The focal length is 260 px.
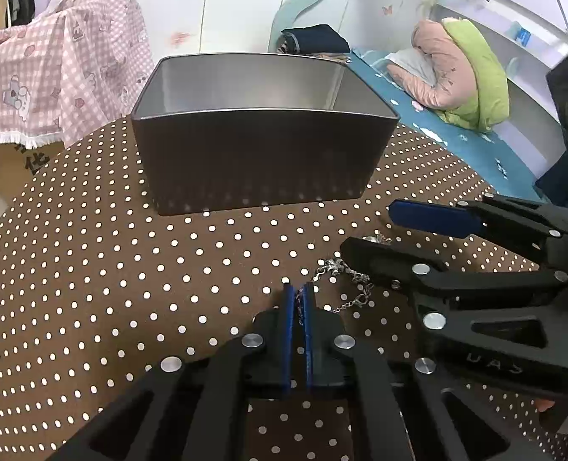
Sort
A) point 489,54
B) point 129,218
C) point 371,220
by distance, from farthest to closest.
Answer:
point 489,54
point 371,220
point 129,218

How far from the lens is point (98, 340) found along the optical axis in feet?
0.323

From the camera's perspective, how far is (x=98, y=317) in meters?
0.105

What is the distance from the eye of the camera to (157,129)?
10.1 cm

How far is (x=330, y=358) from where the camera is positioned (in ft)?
0.244

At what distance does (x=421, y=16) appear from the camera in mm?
1177

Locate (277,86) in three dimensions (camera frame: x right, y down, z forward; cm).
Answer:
(-0.7, -11.5, 18.7)

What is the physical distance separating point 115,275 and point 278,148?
0.112 metres

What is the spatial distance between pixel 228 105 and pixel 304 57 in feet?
0.235

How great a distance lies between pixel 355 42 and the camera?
50.72 inches

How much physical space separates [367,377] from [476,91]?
1.402 metres

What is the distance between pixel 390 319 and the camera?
0.130 metres

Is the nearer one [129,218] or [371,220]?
[129,218]

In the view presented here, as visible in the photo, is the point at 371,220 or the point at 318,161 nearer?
the point at 318,161

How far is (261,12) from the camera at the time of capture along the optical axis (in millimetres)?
993

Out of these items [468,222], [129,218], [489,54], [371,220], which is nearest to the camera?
[468,222]

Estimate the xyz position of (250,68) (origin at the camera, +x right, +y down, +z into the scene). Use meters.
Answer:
(-0.027, -0.121, 0.167)

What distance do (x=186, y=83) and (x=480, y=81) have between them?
1360 mm

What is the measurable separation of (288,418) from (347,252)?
0.087 m

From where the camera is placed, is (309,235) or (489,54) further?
(489,54)

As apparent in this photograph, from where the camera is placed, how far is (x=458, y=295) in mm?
75

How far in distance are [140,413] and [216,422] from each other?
0.077ft

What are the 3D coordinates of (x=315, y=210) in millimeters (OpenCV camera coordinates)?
(20, -13, 168)
